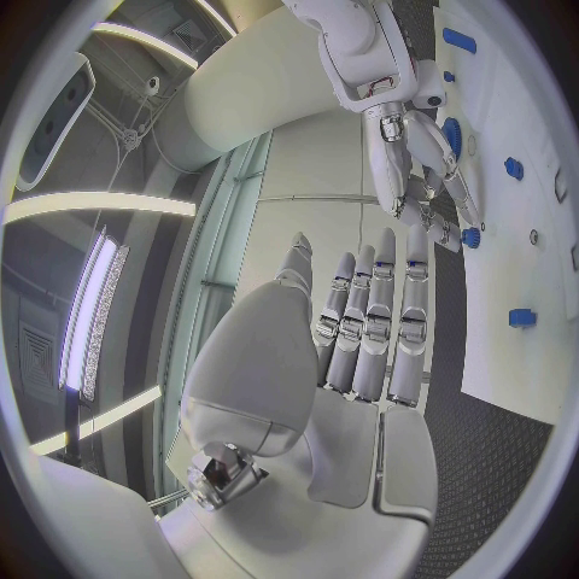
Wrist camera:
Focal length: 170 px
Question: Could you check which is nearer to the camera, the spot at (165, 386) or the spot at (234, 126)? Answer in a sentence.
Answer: Between the spot at (165, 386) and the spot at (234, 126), the one more in the foreground is the spot at (234, 126).

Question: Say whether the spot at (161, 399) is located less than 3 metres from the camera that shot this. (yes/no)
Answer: Yes.

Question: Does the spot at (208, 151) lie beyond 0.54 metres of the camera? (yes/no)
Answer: Yes.

